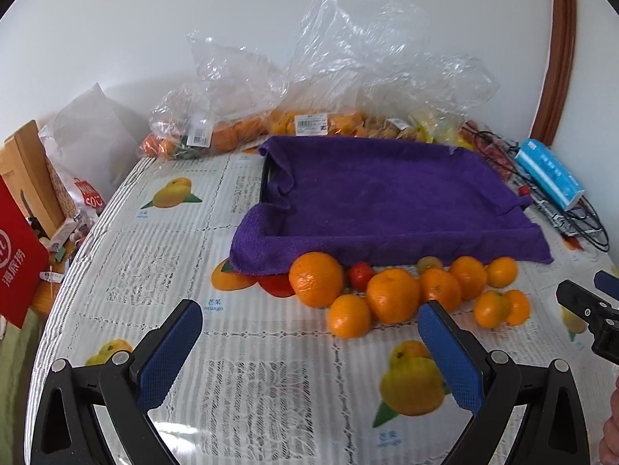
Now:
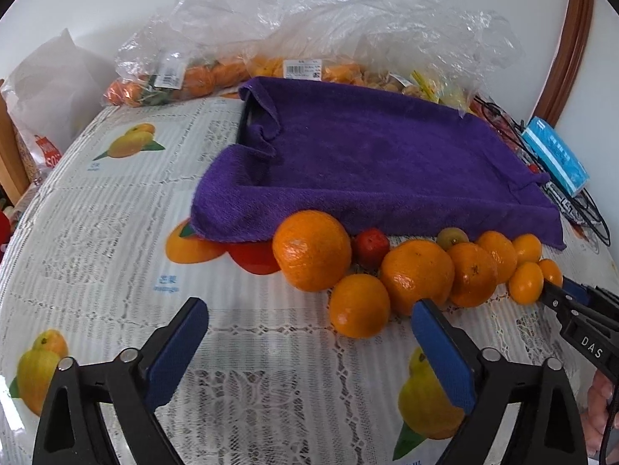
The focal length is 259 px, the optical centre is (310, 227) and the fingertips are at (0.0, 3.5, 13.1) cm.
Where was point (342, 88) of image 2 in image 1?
[344, 141]
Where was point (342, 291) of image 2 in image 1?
[335, 307]
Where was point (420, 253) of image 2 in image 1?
[391, 278]
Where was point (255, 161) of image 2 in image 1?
[275, 213]
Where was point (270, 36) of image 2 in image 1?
[280, 99]
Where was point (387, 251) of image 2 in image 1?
[370, 278]
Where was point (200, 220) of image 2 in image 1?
[237, 260]
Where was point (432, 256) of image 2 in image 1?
[401, 281]
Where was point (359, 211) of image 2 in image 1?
[351, 250]
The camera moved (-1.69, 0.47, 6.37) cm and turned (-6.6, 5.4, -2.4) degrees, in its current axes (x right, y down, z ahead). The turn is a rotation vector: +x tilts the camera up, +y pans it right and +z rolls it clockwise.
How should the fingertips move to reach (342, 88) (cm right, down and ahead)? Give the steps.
In image 1: (344, 141)
Lens distortion: too large to triangulate
Estimated depth: about 28.2 cm
Right of the camera: about 3.8 cm
Down from the camera: about -16.9 cm
From the fingertips = (right, down, depth) - fingertips = (3.8, -16.9, 28.2) - (0.0, 3.5, 13.1) = (3.8, -20.4, 15.1) cm
Would the fingertips close on that exact spot? no
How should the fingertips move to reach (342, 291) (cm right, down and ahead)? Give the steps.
In image 1: (335, 307)
Lens distortion: small
Corrected for the turn = (335, 307) rotated by (6.6, -5.4, 2.4) degrees = (307, 275)
Shift in x = 307 - 342 = -35 px
Pixels from centre = 307 - 310 = -3 px
Depth = (focal length * move right - pixels from centre * move ahead) / shift = (259 * (-1.69) - (-3) * 6.37) / (-35) = (-437.71 - (-19.11)) / (-35) = -418.6 / (-35) = 12.0 cm
Right of the camera = (x - centre x) * depth / focal length = (342 - 310) * 12.0 / 259 = 1.5 cm
Down from the camera = (y - centre y) * depth / focal length = (291 - 227) * 12.0 / 259 = 3.0 cm
From the fingertips = (right, down, depth) - fingertips = (1.5, 3.0, 12.0) - (0.0, 3.5, 13.1) = (1.5, -0.5, -1.1) cm
Would the fingertips close on that exact spot? yes
